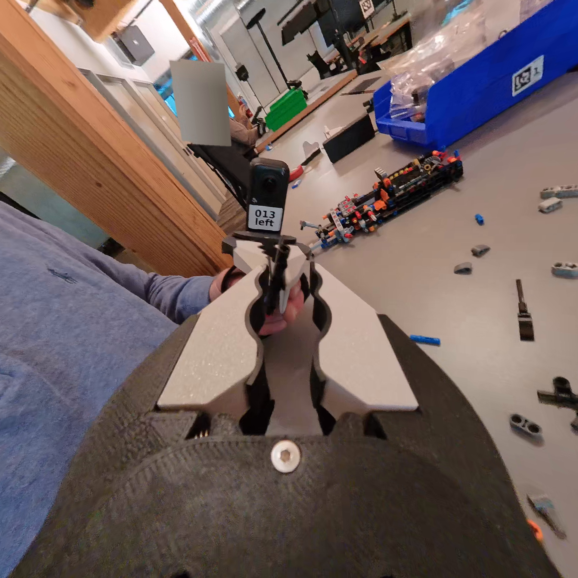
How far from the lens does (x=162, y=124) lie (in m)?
4.294

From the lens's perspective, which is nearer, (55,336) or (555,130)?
(55,336)

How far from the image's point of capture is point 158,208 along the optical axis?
578 mm

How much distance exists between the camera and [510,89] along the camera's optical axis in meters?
0.365

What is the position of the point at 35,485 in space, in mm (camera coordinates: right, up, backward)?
(-154, -119, -147)

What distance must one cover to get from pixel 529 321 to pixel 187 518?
0.245 m

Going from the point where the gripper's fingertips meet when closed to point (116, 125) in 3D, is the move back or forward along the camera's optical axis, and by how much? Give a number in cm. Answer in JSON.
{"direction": "forward", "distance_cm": 40.4}

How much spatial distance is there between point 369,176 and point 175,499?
1.853 ft

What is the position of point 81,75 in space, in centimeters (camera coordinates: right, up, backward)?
(-45.6, 46.8, -53.2)

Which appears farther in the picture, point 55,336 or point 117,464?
point 55,336

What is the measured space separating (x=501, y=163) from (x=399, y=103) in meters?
0.241

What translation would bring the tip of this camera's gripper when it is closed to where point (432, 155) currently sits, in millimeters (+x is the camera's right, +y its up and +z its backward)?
(224, 195, -228)

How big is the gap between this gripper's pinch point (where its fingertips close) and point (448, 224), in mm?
255

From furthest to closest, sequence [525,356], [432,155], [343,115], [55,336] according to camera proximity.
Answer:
1. [343,115]
2. [432,155]
3. [55,336]
4. [525,356]

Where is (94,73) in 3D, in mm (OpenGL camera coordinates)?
(-2568, 2834, -3195)

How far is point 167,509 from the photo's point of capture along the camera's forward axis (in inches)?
1.67

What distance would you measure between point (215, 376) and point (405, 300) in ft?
0.802

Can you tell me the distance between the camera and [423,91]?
16.79 inches

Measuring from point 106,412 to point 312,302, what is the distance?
298 mm

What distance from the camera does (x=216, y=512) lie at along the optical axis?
0.042 m

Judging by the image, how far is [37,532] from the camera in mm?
140

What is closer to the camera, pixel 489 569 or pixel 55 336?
pixel 489 569

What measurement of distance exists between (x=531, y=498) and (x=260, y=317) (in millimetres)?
178

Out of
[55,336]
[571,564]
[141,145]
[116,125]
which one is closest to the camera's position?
[571,564]

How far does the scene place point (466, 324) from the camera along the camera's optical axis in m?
0.214

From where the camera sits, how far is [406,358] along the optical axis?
76mm

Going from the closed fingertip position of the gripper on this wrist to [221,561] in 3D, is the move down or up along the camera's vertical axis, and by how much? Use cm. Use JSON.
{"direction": "down", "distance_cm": 5.7}
